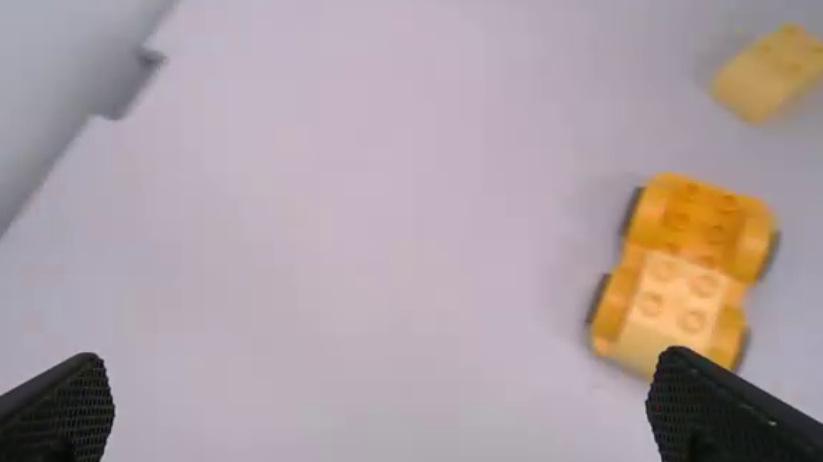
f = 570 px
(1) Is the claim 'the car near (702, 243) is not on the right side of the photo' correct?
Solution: no
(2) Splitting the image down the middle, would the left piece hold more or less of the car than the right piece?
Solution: less
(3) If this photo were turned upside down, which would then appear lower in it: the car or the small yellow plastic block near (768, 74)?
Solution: the small yellow plastic block
